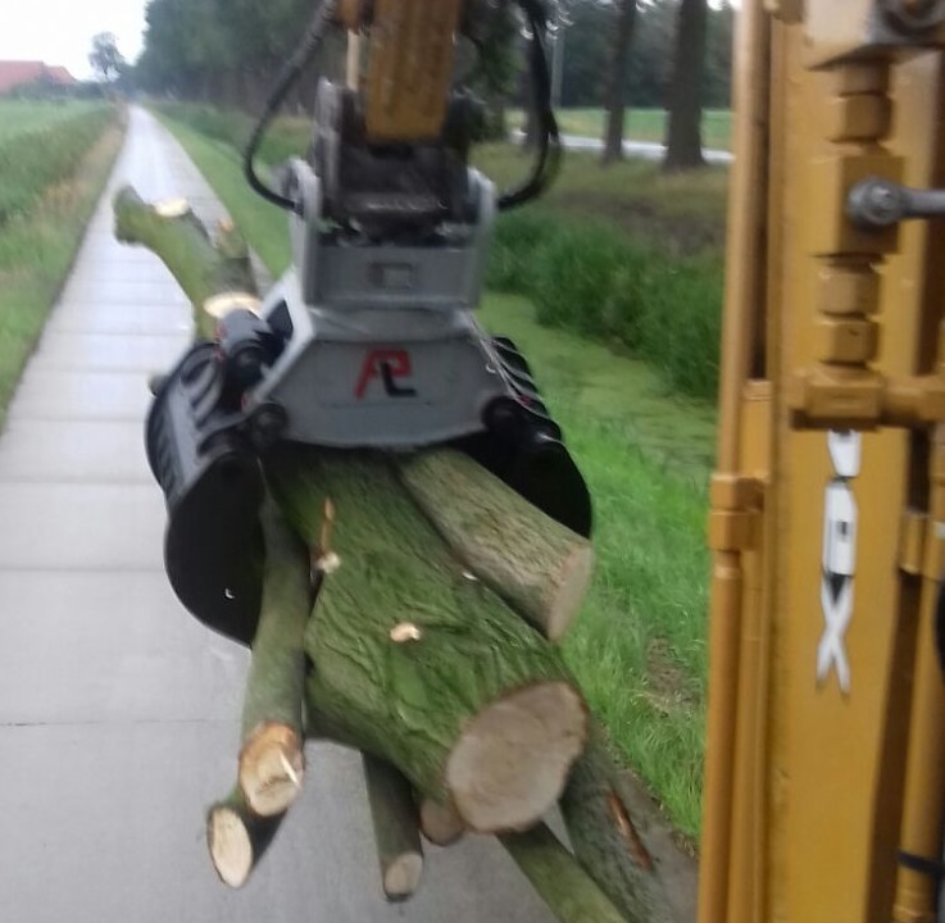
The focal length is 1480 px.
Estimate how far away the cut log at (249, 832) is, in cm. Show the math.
Endpoints: (277, 814), (237, 888)
True size ≈ 16.7 cm
Apparent size = √((277 - 237)² + (888 - 814)²) = 84 px
Depth = focal length × true size / apparent size = 1480 × 16.7 / 84 = 294.2 cm
